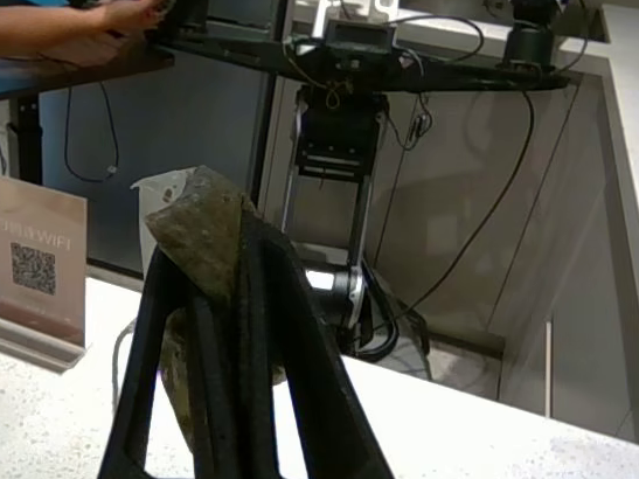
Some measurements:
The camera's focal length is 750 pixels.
am i right that point x=525, y=283 is further from camera than point x=467, y=452
Reply YES or NO.

YES

Find the distance between point x=75, y=138 and point x=525, y=283. Give it in centimetres.

Looks like 113.9 cm.

Estimate how far from the lens point x=75, y=138 is. Give it in centimetres.

Somewhere near 185.8 cm.

Roughly how far is point x=433, y=358 from point x=622, y=411 in the actual scene in centimetres?

Close to 106.9 cm.

How far away from the viewer does point x=622, y=411 sit in centimetres?

Close to 92.9 cm.

Camera-to-point x=397, y=439 range in centimetres?

About 61.9 cm.

What's the distance to point x=623, y=314 from the camera position in centimetres?

Close to 105.4 cm.

